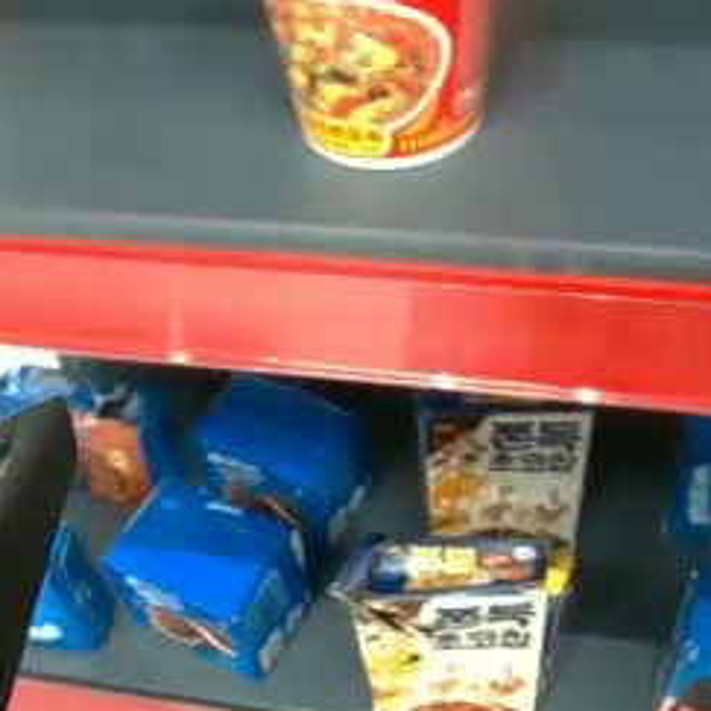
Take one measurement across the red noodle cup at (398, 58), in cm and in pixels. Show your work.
Real size ~ 6.5 cm
Opposite edges: (285, 58), (487, 58)
Size in the image = 487 - 285 = 202 px
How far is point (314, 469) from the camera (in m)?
0.681
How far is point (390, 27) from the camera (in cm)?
28.5
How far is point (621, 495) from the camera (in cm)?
75.9
